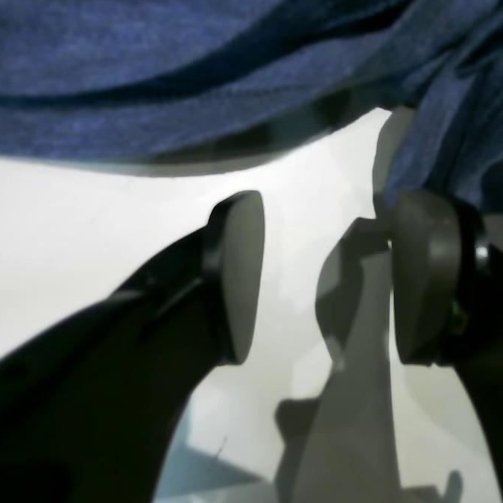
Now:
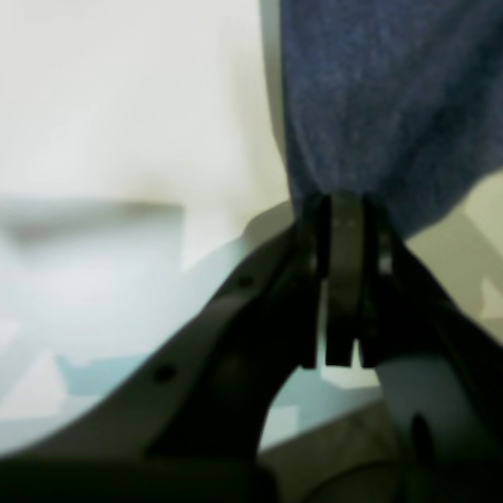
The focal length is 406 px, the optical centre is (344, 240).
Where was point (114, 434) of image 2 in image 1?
on the gripper
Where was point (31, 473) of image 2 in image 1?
on the gripper
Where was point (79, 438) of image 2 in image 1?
on the gripper
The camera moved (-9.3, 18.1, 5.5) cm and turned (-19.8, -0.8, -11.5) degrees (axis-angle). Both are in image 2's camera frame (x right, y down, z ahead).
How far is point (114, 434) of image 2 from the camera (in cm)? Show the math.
Same point in image 1: it moves with the camera, so can't triangulate
Depth by eye ≈ 5.0 cm
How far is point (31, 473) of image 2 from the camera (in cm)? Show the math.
Same point in image 1: it moves with the camera, so can't triangulate
Depth by eye ≈ 3.9 cm
